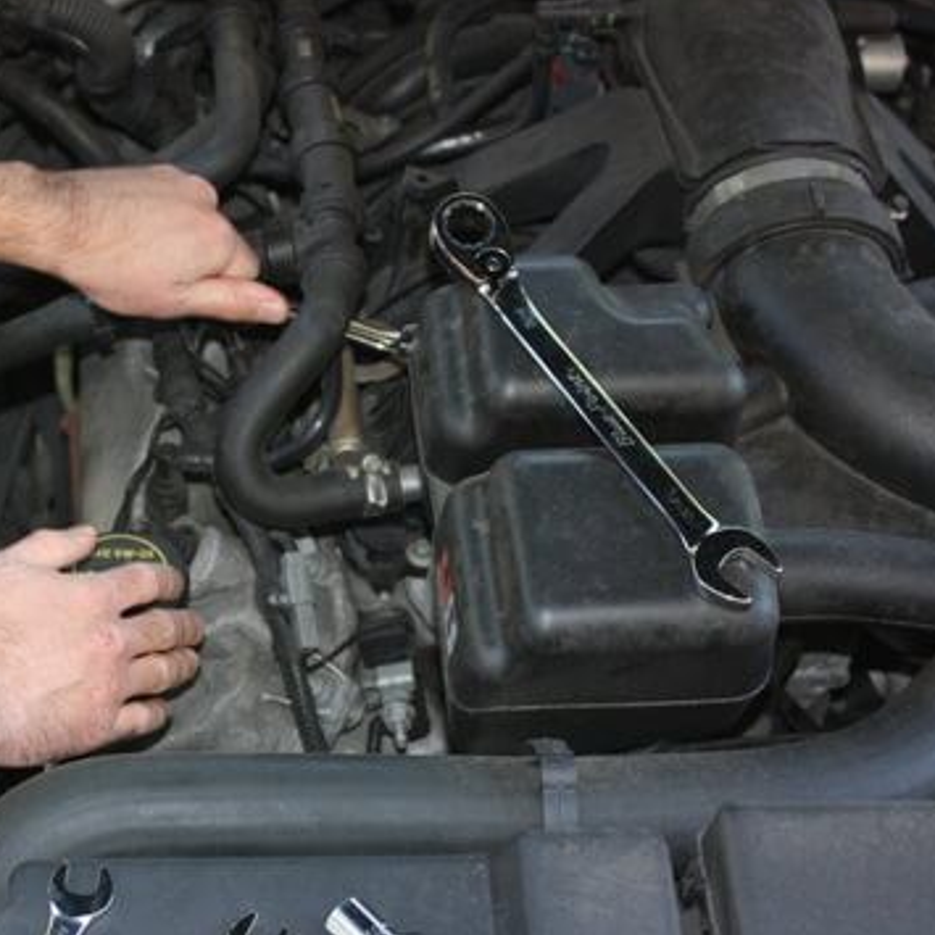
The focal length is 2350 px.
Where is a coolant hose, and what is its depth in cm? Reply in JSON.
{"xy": [14, 348], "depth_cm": 126.3}
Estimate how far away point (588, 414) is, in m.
1.02
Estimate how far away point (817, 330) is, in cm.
109.2
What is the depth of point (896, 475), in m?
1.08
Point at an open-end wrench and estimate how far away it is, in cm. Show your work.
Position in the image: (588, 396)
Edges: (441, 206), (751, 601)
Size in pixels = √((751 - 441)² + (601 - 206)²) = 502 px
Actual size ≈ 22.2 cm
Depth = focal length × actual size / size in pixels = 2350 × 22.2 / 502 = 103.9 cm
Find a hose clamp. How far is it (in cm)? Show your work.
Position in the image: (773, 177)
Edges: (688, 214), (852, 167)
Size in pixels = √((852 - 688)² + (214 - 167)²) = 171 px
Actual size ≈ 8.4 cm
Depth = focal length × actual size / size in pixels = 2350 × 8.4 / 171 = 115.4 cm
